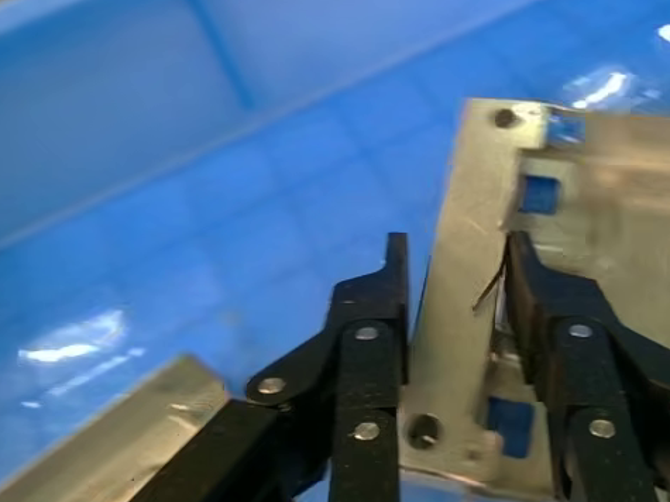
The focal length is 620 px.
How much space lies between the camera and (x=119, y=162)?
24.5 cm

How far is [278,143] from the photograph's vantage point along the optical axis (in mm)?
248

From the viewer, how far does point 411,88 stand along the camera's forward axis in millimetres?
245

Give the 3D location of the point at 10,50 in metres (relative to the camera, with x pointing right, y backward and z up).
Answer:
(-0.097, -0.197, 0.061)

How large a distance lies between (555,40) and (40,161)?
0.660ft

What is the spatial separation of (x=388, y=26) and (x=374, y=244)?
88 mm

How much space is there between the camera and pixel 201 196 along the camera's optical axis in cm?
24.5

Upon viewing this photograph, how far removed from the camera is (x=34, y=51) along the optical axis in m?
0.20

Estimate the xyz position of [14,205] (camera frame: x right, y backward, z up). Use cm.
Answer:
(-11.8, -24.5, 1.7)

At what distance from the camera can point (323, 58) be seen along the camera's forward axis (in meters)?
0.24

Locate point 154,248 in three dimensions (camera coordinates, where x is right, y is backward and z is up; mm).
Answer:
(-66, -238, 1)

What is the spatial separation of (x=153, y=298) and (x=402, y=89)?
0.405 feet

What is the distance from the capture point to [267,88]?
9.50 inches

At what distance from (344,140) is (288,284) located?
6.3cm

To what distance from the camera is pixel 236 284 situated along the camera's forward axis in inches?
8.73

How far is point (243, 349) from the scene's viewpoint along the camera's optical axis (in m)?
0.21

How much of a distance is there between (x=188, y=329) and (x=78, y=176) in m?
0.08

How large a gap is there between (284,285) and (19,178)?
0.344 feet
